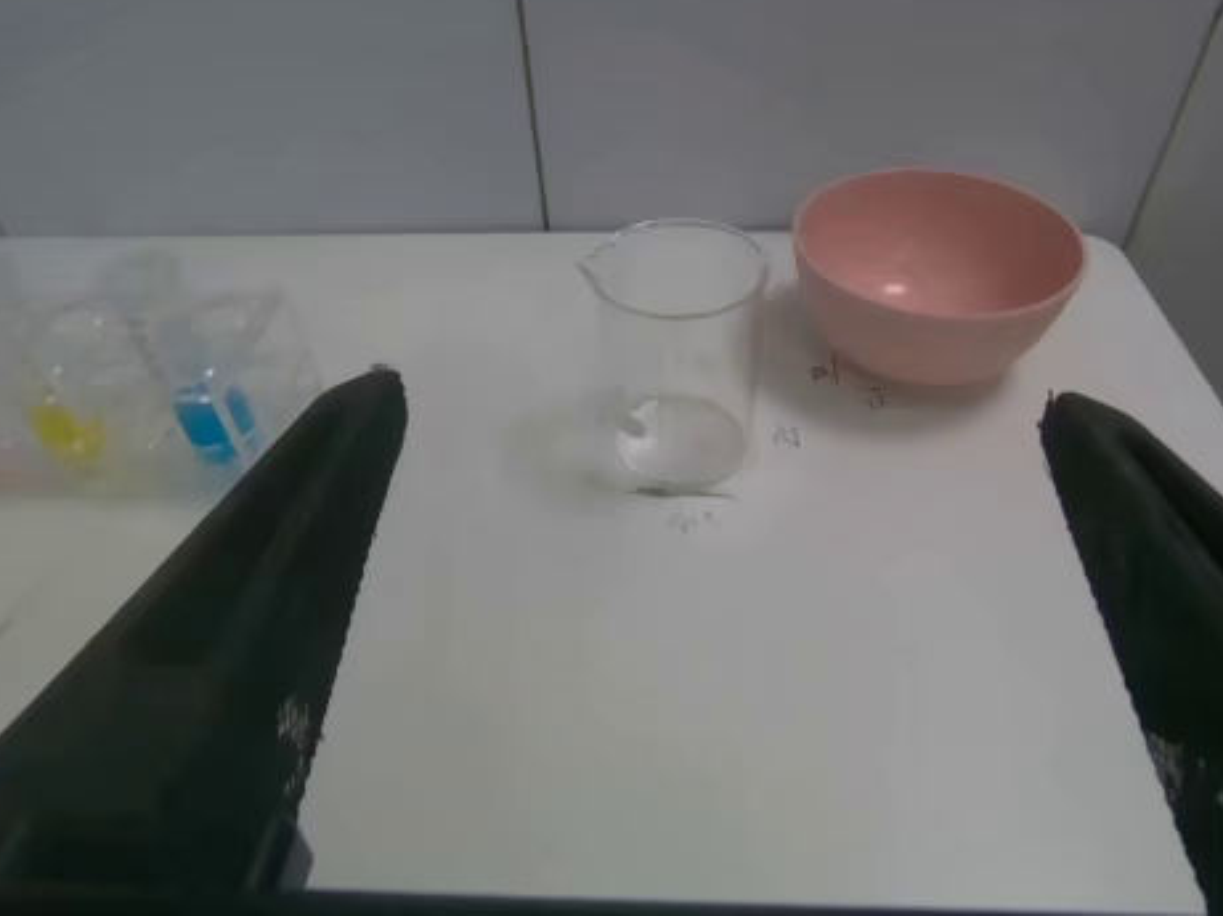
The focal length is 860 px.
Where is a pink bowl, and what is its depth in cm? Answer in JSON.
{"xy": [937, 256], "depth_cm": 50.5}
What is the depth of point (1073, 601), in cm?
36.6
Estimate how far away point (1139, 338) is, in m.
0.494
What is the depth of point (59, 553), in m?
0.402
